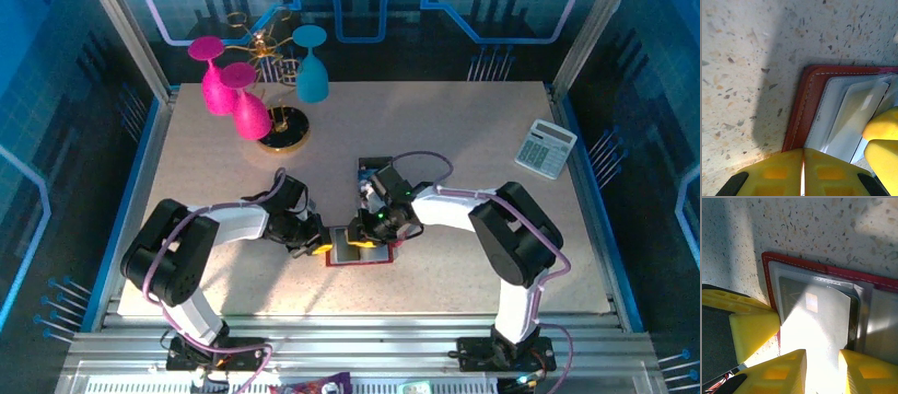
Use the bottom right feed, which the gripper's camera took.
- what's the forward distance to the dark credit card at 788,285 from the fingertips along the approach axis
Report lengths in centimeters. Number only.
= 2.8
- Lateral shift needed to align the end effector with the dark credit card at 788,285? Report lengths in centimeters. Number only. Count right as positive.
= -2.3
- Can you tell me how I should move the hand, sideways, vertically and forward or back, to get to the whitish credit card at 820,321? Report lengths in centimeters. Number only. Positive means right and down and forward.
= -0.2, -1.8, 1.1
